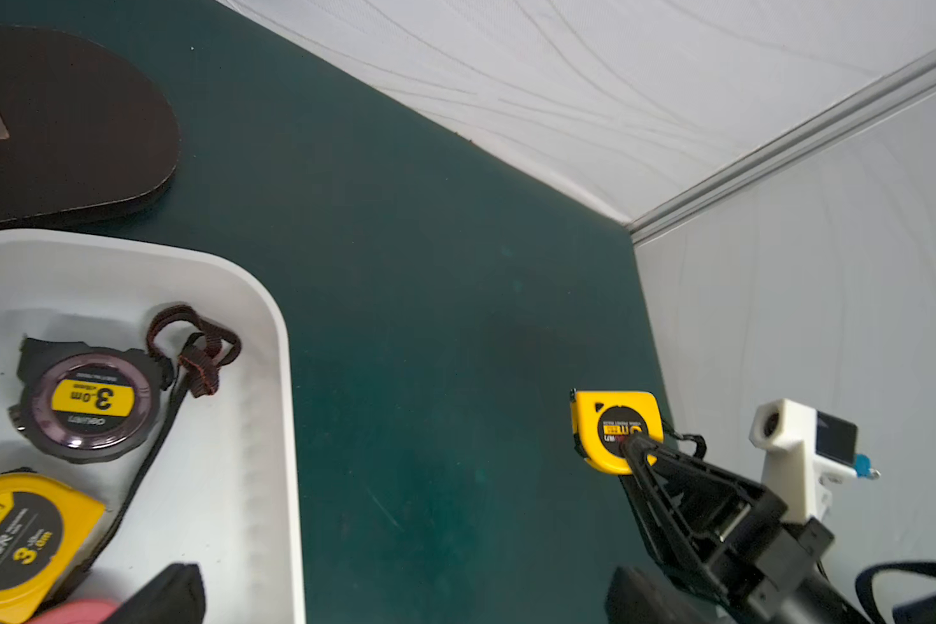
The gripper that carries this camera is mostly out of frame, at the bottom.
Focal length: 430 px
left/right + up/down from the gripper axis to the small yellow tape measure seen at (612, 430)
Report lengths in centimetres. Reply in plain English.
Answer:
It's 14.2 cm right and 9.1 cm down.
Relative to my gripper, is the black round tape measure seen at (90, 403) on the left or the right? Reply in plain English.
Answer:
Confirmed: left.
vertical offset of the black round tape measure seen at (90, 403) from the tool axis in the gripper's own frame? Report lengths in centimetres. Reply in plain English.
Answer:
Move 3.3 cm down.
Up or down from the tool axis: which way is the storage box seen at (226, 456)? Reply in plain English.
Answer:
Go down.
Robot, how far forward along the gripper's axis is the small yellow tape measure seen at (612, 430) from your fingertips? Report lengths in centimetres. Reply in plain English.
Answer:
It's 17.9 cm.
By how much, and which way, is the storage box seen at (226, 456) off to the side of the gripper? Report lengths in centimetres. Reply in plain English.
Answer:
About 11.8 cm left, I think.
